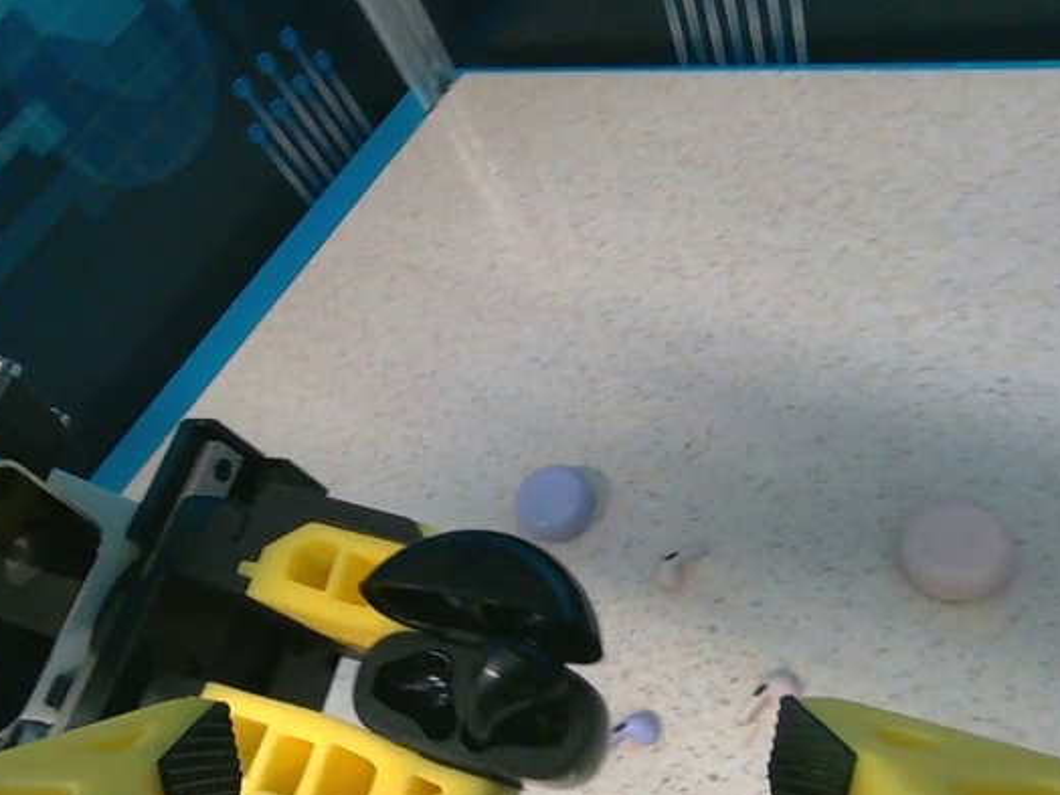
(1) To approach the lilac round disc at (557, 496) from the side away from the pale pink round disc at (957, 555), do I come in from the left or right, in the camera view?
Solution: left
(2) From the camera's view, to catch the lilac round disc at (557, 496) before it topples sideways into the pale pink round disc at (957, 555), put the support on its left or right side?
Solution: right
